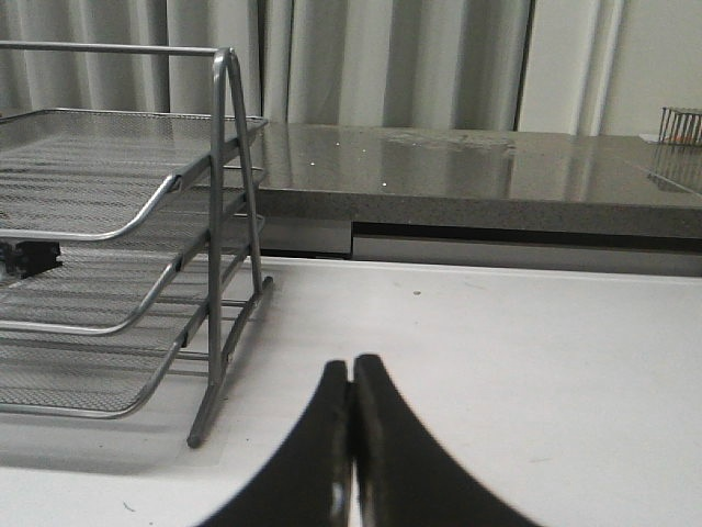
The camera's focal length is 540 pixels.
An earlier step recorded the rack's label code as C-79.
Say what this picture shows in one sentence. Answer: A tiered metal mesh rack stands on a white surface, with a shiny dark countertop behind it and a dark gripper at the bottom edge.
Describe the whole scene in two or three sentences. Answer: A metal rack with mesh trays stands on the left side of a mostly empty white surface, and a small dark object is partly visible in it at the left edge. Behind it is a glossy dark countertop with a wire holder at the far right, and pale vertical folds that look like curtains hang in the background. The dark tips of a gripper point into view from the bottom.
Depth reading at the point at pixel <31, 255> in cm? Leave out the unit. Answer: 39.9
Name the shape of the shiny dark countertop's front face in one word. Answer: Rectangular
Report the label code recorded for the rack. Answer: The recorded label code is C-79.
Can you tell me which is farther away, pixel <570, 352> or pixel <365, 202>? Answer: pixel <365, 202>
